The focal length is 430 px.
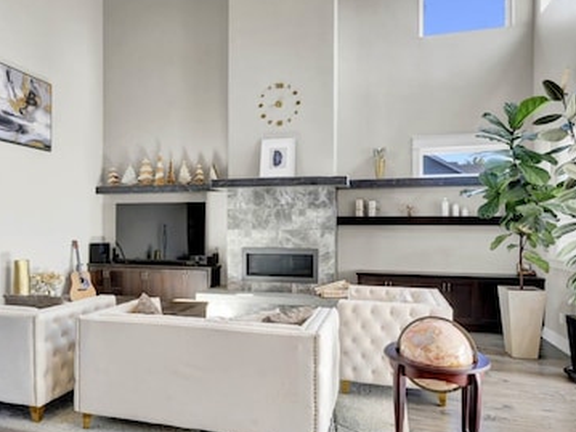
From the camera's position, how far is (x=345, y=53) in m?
6.48

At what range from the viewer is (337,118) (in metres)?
6.46

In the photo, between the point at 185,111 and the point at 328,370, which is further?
the point at 185,111

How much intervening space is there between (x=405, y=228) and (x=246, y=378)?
4.27 metres

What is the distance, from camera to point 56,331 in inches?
114

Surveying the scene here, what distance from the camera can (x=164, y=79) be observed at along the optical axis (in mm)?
7026

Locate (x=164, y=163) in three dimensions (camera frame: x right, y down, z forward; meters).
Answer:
(-2.04, -0.86, 6.93)

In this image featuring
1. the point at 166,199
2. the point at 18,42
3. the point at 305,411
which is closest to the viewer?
the point at 305,411

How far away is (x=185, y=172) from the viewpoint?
6.60 metres

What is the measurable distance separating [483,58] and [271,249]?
12.7 feet

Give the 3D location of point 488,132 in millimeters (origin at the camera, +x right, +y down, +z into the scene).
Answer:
(2056, -855, 4702)

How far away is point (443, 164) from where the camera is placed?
244 inches

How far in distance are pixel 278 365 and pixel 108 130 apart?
6122 mm

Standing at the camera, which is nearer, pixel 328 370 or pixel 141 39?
pixel 328 370

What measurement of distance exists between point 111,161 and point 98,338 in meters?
5.16

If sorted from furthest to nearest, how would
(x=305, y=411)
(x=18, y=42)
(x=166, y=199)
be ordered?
(x=166, y=199) → (x=18, y=42) → (x=305, y=411)

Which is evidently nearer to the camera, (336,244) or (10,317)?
(10,317)

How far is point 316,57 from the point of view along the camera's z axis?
6051mm

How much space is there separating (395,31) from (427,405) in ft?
16.7

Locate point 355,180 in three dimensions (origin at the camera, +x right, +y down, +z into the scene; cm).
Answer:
(93, -49, 628)

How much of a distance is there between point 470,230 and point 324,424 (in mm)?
4301

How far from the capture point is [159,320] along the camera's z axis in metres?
2.58

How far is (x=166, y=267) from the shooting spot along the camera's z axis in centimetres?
638
